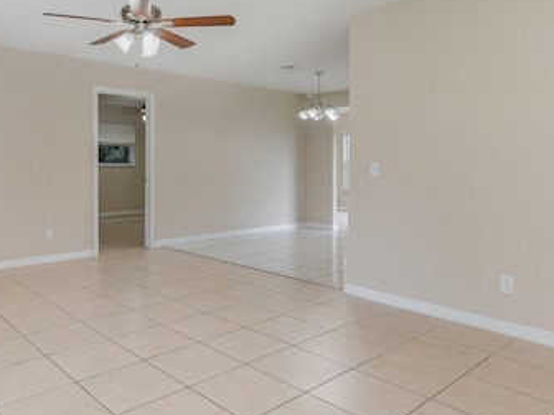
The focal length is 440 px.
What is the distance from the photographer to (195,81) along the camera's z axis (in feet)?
21.2

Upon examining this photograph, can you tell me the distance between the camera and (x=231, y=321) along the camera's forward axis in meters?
3.41

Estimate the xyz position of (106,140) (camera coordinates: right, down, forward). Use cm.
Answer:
(-367, -143, 879)

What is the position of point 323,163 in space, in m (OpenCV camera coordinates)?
(0.82, -0.86, 8.38)

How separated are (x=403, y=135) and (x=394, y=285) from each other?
129 centimetres

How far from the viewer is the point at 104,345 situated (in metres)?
2.84

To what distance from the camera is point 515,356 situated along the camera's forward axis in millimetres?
3098

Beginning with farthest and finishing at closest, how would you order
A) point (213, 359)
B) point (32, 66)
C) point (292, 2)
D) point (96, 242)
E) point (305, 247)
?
point (305, 247)
point (96, 242)
point (32, 66)
point (292, 2)
point (213, 359)

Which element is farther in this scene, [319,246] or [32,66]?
[319,246]

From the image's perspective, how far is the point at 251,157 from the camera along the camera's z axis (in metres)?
7.48

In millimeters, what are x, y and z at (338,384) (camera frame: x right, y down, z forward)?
(307, 947, 2545)

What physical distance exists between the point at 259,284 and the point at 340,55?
2.96 metres

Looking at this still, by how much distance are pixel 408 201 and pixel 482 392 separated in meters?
1.65

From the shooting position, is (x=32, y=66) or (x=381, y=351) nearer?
(x=381, y=351)

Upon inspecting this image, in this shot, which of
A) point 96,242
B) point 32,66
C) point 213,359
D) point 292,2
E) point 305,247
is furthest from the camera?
point 305,247

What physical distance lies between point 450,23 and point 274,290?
9.01 ft

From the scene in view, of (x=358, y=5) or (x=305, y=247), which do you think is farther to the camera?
(x=305, y=247)

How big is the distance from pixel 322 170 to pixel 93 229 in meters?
4.47

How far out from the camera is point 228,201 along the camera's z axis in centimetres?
720

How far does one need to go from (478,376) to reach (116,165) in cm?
806

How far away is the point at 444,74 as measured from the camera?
142 inches

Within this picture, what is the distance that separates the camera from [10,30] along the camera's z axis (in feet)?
12.8

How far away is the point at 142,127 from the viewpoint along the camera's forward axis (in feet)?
31.4
